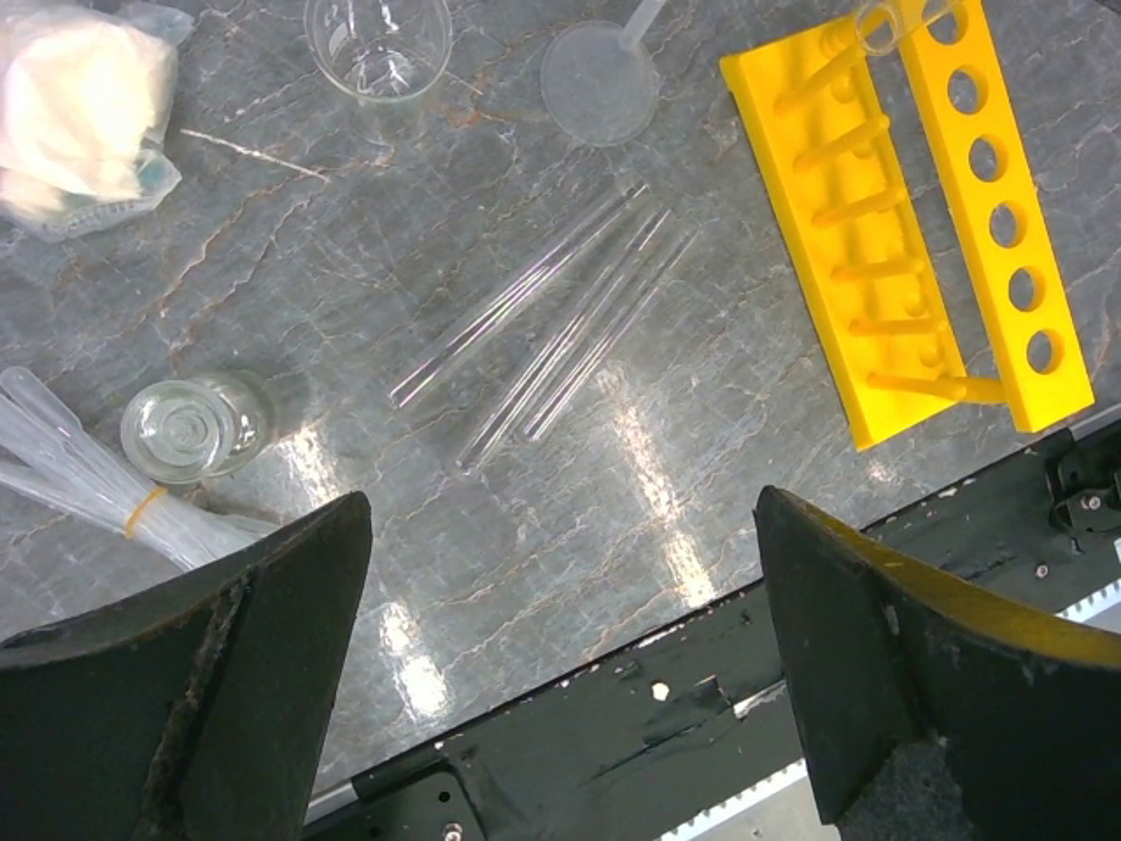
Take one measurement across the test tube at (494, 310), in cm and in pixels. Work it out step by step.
Physical span ≈ 17.7 cm
Edges: (393, 401), (640, 181)
Apparent span = √((640 - 393)² + (401 - 181)²) = 331 px
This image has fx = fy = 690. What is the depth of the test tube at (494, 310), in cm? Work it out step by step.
Depth = focal length × physical span / apparent span = 690 × 17.7 / 331 = 36.9 cm
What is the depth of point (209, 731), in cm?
8.3
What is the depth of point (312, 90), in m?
0.33
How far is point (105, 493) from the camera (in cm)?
30.1
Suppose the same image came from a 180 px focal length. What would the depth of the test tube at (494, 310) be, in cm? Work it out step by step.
Depth = focal length × physical span / apparent span = 180 × 17.7 / 331 = 9.6 cm
